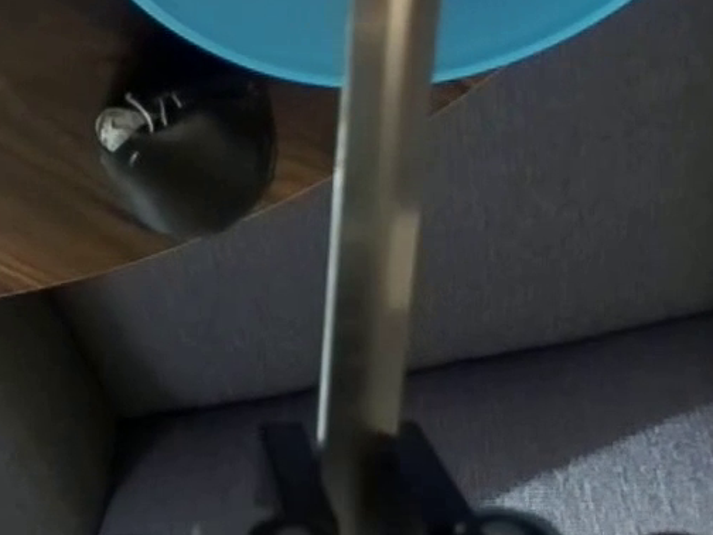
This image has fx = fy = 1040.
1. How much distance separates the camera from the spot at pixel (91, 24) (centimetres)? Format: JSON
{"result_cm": 32.7}
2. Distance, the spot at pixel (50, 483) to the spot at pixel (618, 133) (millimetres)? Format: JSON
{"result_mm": 728}
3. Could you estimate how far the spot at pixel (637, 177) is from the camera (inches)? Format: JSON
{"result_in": 45.0}
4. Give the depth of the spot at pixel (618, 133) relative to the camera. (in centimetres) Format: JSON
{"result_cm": 110.3}
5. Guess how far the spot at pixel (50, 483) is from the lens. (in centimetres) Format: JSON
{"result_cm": 118.4}
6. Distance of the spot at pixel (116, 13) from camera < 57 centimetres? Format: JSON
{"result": true}
